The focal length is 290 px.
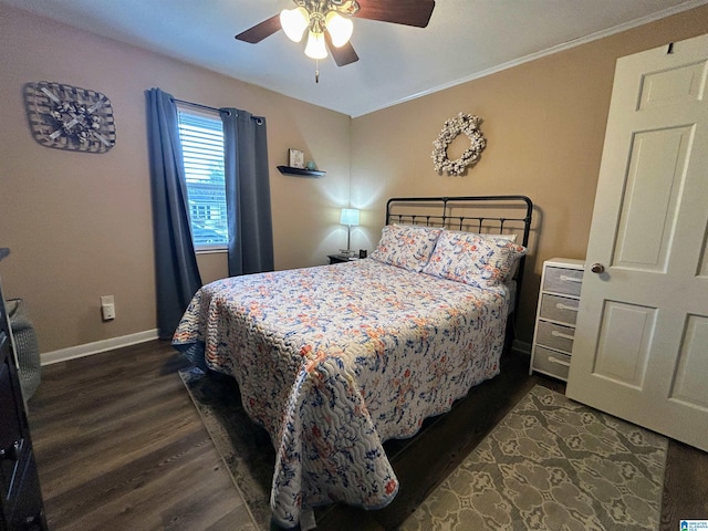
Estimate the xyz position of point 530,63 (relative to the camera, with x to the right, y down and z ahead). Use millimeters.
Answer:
(1437, -1645, 2361)

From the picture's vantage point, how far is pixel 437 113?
2.98 m

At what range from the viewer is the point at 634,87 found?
1572 mm

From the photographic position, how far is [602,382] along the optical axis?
1807mm

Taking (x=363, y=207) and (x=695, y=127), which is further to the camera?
(x=363, y=207)

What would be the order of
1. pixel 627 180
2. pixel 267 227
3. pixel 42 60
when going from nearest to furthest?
pixel 627 180 → pixel 42 60 → pixel 267 227

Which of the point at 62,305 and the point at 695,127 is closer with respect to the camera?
the point at 695,127

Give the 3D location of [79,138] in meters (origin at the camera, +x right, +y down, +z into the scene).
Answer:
(-2.04, -0.94, 2.15)

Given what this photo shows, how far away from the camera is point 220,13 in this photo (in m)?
1.91

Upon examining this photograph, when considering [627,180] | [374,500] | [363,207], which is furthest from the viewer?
[363,207]

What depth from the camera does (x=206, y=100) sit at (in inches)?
108

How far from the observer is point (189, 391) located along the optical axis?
1938 millimetres

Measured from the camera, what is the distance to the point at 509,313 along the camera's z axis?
2342 mm

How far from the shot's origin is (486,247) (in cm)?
217

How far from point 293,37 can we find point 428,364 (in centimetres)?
181

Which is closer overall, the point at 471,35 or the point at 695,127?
the point at 695,127

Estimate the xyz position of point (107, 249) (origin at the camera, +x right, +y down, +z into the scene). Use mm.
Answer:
(-2023, -132, 2383)

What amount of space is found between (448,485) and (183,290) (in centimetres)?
259

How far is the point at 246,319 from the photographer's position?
147cm

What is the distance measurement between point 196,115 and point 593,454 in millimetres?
3808

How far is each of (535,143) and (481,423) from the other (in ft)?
7.18

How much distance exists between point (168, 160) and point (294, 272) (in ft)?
4.85

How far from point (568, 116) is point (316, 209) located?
2.64 m
